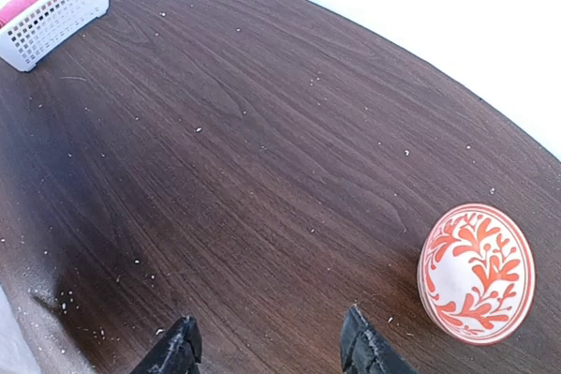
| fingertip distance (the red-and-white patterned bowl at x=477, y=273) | 240 millimeters |
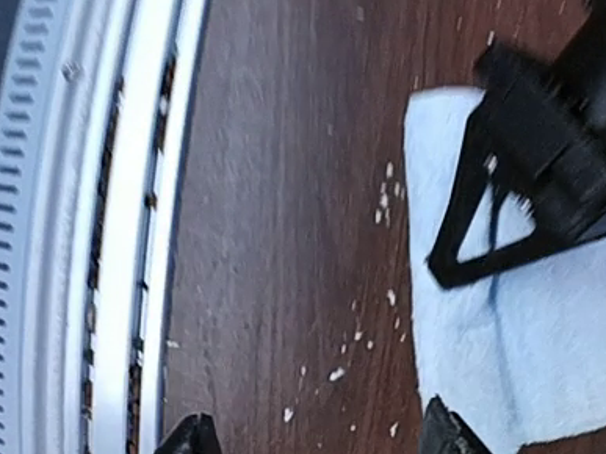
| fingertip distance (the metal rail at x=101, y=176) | 222 millimeters |
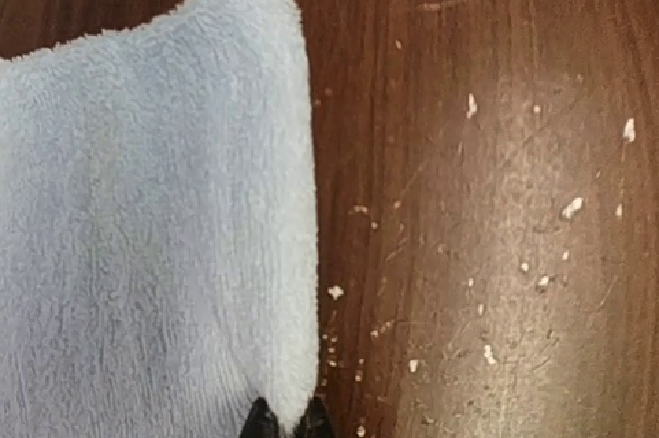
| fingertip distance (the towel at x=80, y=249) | 71 millimeters |
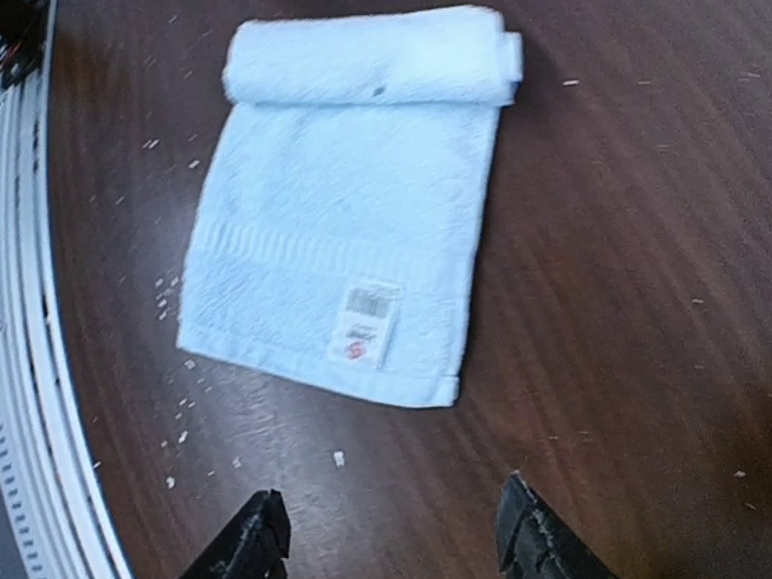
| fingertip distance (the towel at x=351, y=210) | 200 millimeters |
